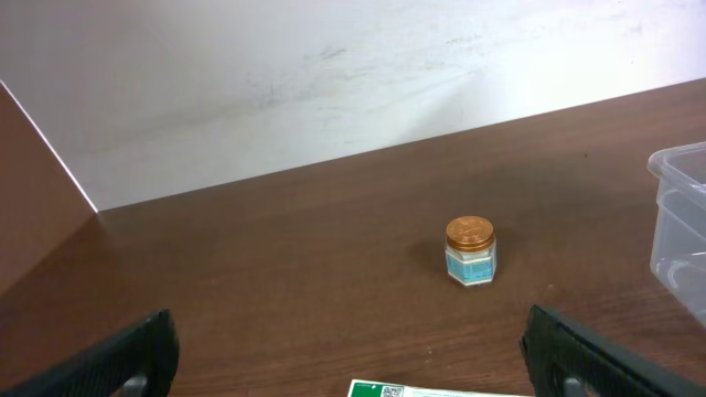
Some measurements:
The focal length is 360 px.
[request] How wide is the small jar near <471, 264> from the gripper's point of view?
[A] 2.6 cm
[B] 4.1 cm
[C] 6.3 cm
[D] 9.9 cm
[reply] B
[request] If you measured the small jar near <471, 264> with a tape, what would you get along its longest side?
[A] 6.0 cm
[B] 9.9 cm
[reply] A
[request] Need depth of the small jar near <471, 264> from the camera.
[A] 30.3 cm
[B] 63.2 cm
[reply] A
